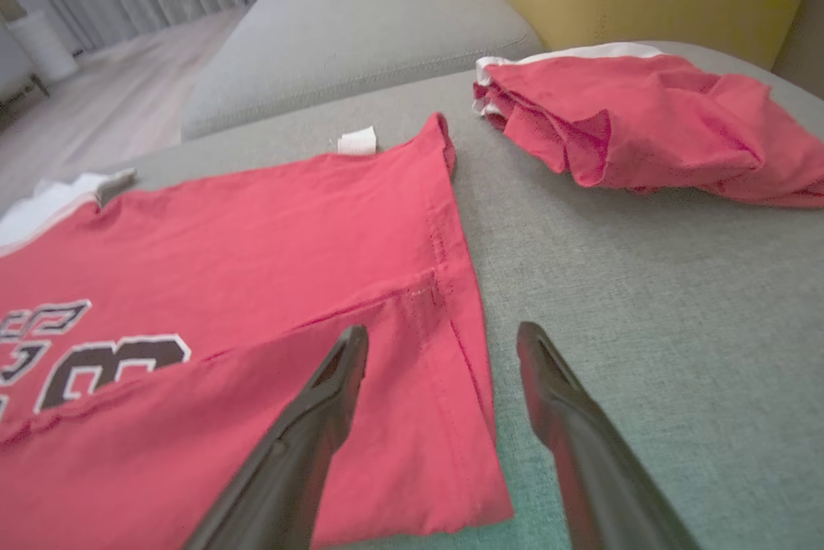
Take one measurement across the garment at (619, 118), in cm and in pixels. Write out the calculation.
Actual size ≈ 20.3 cm
Endpoints: (475, 104), (819, 139)
Size in pixels = √((819 − 475)² + (139 − 104)²) = 346 px
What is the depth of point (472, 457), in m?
0.133
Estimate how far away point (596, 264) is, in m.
0.183
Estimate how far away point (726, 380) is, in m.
0.143
